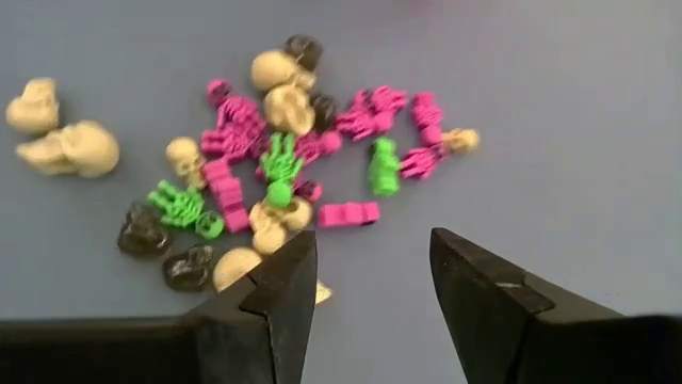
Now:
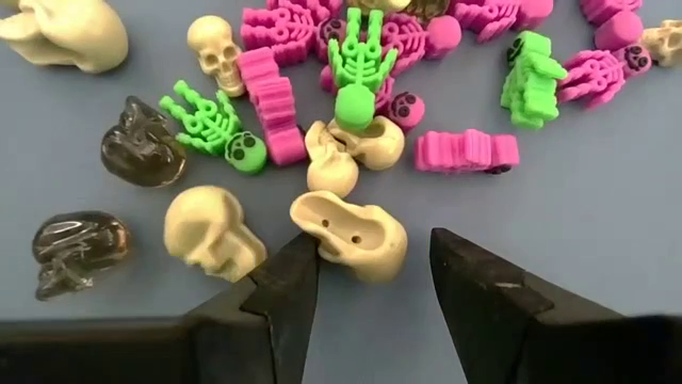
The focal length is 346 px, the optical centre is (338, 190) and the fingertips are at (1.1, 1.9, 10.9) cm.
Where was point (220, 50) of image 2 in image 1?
[191, 162]
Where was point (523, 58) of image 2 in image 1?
[377, 156]
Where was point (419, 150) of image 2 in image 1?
[319, 216]
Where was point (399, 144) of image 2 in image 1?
[308, 214]
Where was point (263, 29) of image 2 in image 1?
[217, 145]
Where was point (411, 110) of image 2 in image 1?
[314, 191]
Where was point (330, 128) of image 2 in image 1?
[264, 206]
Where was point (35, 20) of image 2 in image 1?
[61, 147]
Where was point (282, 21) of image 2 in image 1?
[229, 140]
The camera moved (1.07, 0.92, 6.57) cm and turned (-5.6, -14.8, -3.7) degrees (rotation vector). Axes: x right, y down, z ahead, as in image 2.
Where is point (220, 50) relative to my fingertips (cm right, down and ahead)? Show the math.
Same point in image 1: (191, 162)
Lens distortion: small
Corrected for the turn = (191, 162) rotated by (5.6, 14.8, 3.7) degrees = (290, 124)
Disparity in y = 124 - 50 = 74 px
Pixels from centre = 124 - 190 = -66 px
Depth = (focal length × move down - pixels from centre × move ahead) / disparity = (346 × 0.92 - (-66) × 6.57) / 74 = (318.32 - (-433.62)) / 74 = 751.94 / 74 = 10.2 cm
Right of the camera = (x - centre x) × depth / focal length = (220 - 338) × 10.2 / 346 = -3.5 cm
Down from the camera = (y - centre y) × depth / focal length = (50 - 190) × 10.2 / 346 = -4.1 cm
From the fingertips = (right, down, depth) - fingertips = (-3.5, -4.1, 10.2) - (1.1, 1.9, 10.9) = (-4.6, -6.0, -0.7) cm
Between the fingers? no
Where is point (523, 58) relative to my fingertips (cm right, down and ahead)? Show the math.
Same point in image 1: (377, 156)
Lens distortion: small
Corrected for the turn = (377, 156) rotated by (5.6, 14.8, 3.7) degrees = (477, 124)
Disparity in y = 124 - 58 = 66 px
Pixels from centre = 124 - 190 = -66 px
Depth = (focal length × move down - pixels from centre × move ahead) / disparity = (346 × 0.92 - (-66) × 6.57) / 66 = (318.32 - (-433.62)) / 66 = 751.94 / 66 = 11.4 cm
Right of the camera = (x - centre x) × depth / focal length = (523 - 338) × 11.4 / 346 = 6.1 cm
Down from the camera = (y - centre y) × depth / focal length = (58 - 190) × 11.4 / 346 = -4.3 cm
From the fingertips = (right, down, depth) - fingertips = (6.1, -4.3, 11.4) - (1.1, 1.9, 10.9) = (5.0, -6.2, 0.5) cm
Between the fingers? no
